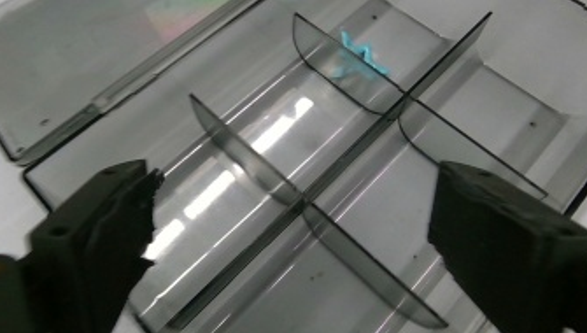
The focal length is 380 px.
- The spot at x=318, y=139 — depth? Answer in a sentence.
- The range from the camera to the spot at x=318, y=139 is 16.8 cm.
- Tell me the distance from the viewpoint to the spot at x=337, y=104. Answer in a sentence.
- The spot at x=337, y=104 is at a depth of 17.7 cm.
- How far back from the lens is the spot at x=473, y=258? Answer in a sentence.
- The spot at x=473, y=258 sits 7.6 cm from the camera.
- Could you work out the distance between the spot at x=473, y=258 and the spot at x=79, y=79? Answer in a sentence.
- Measured in 3D, the distance from the spot at x=473, y=258 to the spot at x=79, y=79 is 18.0 cm.
